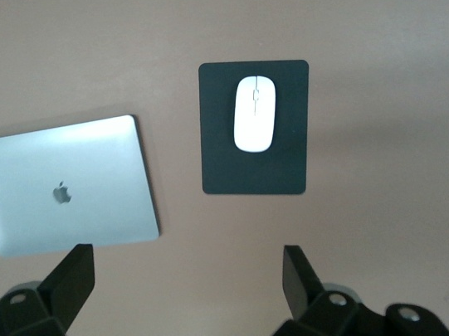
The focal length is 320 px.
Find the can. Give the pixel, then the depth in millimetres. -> Can not visible.
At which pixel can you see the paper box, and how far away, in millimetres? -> Can't see any paper box.
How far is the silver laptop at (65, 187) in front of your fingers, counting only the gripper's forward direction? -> 367 mm.
